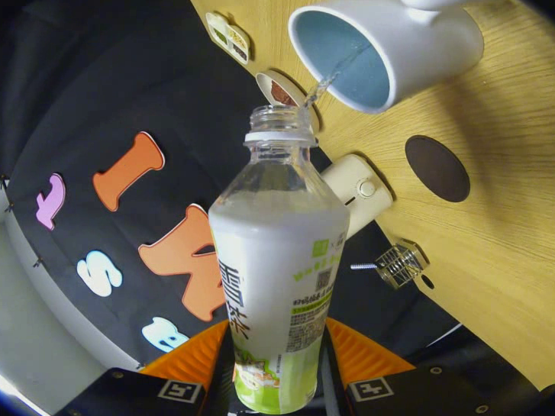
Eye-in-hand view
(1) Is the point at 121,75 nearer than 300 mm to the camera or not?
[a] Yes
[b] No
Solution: b
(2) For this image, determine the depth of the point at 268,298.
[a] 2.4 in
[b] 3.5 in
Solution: b
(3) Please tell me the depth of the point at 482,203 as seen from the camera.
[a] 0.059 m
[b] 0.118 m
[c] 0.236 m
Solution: c
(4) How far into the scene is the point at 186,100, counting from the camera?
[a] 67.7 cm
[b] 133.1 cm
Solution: a
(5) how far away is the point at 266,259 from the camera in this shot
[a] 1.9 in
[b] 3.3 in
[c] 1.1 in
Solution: b
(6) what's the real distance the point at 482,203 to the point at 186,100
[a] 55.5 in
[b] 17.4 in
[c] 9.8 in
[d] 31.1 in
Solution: d
